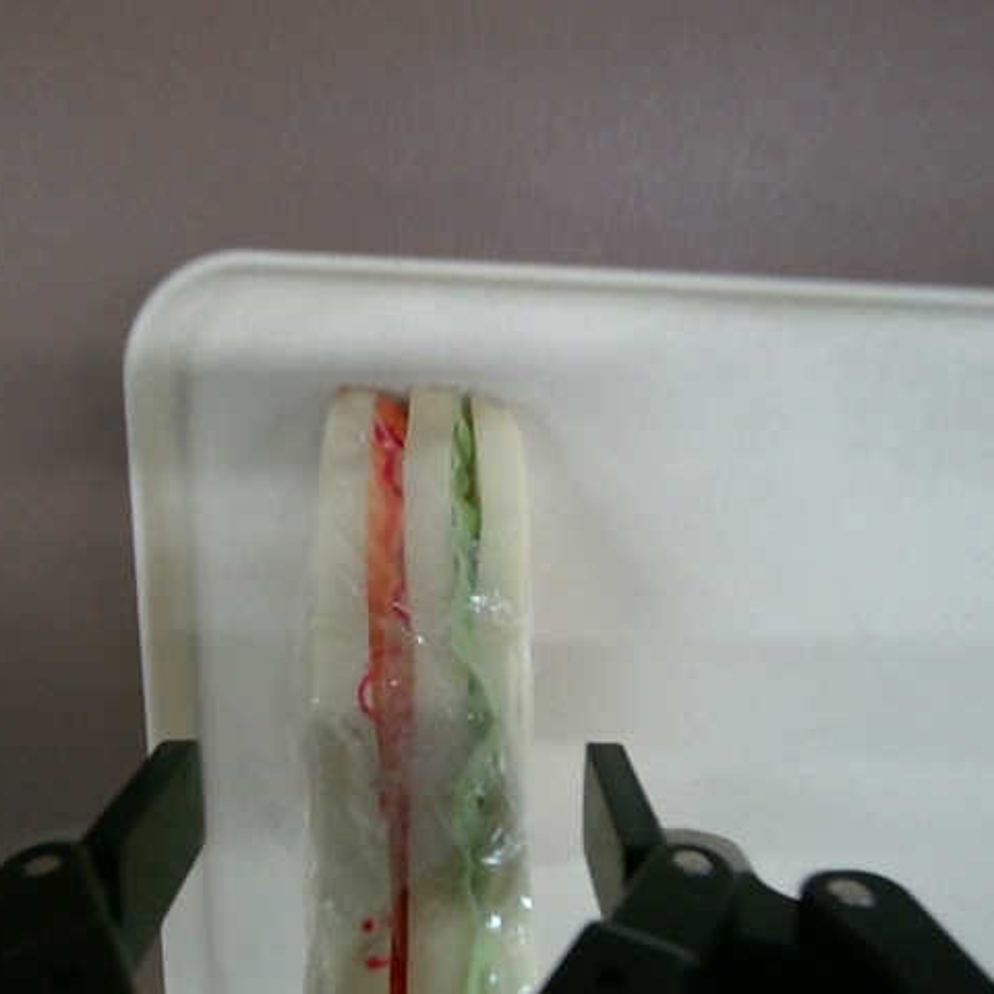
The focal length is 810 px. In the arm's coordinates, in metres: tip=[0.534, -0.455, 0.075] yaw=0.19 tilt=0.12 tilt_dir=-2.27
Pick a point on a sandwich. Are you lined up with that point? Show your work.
Sandwich: pixel (421, 686)
Where the gripper would land: (397, 765)
Error right in the image ≈ 0.004 m
Error up in the image ≈ 0.017 m
Image right, in the arm's axes = (cos(yaw), sin(yaw)) = (cos(0.19), sin(0.19)) = (0.982, 0.189)
Image up, in the arm's axes = (-sin(yaw), cos(yaw)) = (-0.189, 0.982)
Move = error right × image right + error up × image up = 0.004 × (0.982, 0.189) + 0.017 × (-0.189, 0.982) = (0.001, 0.017) m
New position = tip + move = (0.534, -0.455) + (0.001, 0.017) = (0.535, -0.438) m
Distance to move = √(0.001² + 0.017²) = 0.017 m
Lined up (within 0.02 m)? 0.017 < 0.02, so yes
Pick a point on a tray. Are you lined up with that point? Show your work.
Tray: pixel (783, 539)
Where the gripper would land: (397, 765)
Error right in the image ≈ 0.095 m
Error up in the image ≈ 0.029 m
Image right, in the arm's axes = (cos(yaw), sin(yaw)) = (cos(0.19), sin(0.19)) = (0.982, 0.189)
Image up, in the arm's axes = (-sin(yaw), cos(yaw)) = (-0.189, 0.982)
Move = error right × image right + error up × image up = 0.095 × (0.982, 0.189) + 0.029 × (-0.189, 0.982) = (0.088, 0.046) m
New position = tip + move = (0.534, -0.455) + (0.088, 0.046) = (0.622, -0.409) m
Distance to move = √(0.088² + 0.046²) = 0.099 m
Lined up (within 0.02 m)? 0.099 ≥ 0.02, so no
